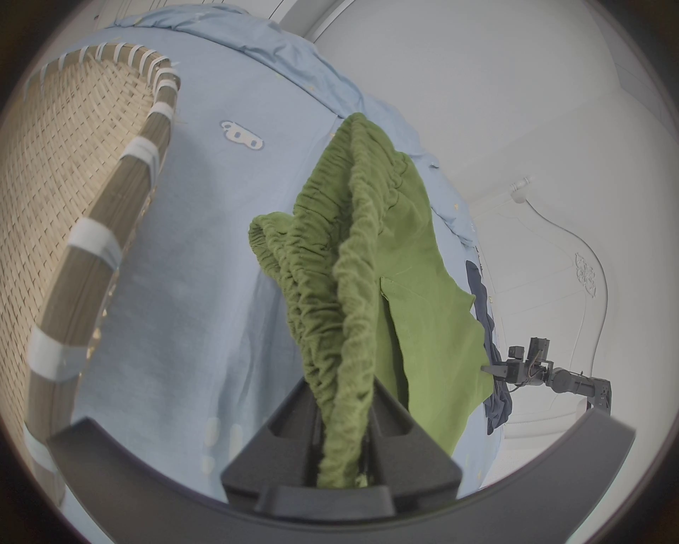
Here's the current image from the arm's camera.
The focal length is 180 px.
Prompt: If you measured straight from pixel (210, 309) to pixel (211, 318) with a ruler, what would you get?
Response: 0.5 centimetres

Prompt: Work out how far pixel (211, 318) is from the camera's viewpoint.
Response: 8.9 centimetres

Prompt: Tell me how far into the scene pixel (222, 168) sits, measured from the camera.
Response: 12.3 centimetres

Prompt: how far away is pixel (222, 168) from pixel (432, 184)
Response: 57.2 centimetres

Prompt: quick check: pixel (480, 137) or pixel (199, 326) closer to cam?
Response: pixel (199, 326)

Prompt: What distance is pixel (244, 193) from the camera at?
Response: 13.1 centimetres

